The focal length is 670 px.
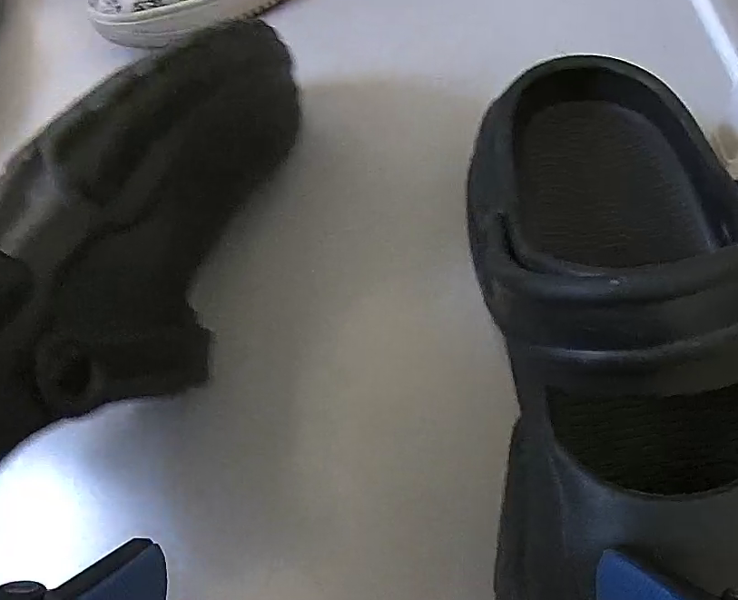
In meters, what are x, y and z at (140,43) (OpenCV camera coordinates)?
(-0.128, -0.149, 0.354)

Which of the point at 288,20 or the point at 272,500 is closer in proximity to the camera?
the point at 272,500

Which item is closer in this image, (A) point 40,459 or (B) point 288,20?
(A) point 40,459

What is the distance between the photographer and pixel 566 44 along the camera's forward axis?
308 mm

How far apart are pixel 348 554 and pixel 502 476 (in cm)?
6.5

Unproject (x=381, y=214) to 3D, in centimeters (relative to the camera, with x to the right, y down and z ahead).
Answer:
(0.5, -3.7, 29.2)

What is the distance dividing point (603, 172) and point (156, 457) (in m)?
0.209

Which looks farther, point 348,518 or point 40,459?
point 40,459

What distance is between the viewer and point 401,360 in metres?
0.265

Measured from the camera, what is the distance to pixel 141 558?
103 mm

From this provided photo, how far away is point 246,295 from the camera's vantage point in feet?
0.958

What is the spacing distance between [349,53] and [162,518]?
23.8 cm

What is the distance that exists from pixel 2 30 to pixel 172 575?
0.425m

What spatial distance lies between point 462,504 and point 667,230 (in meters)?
0.122

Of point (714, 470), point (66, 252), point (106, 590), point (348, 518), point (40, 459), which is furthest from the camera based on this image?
point (40, 459)

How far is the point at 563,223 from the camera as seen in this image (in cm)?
21.1

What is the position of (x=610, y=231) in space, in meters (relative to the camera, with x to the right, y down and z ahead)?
(0.078, -0.024, 0.213)

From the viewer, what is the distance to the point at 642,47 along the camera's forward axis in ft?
0.979

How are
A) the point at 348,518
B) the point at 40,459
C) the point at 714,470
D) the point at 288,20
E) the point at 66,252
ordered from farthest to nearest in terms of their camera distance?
the point at 288,20 → the point at 40,459 → the point at 348,518 → the point at 66,252 → the point at 714,470

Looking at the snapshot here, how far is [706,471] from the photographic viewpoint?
155 mm

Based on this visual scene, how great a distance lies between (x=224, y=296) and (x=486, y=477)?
0.446 feet

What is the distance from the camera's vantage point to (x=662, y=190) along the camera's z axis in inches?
8.54

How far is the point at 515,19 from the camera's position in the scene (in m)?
0.320
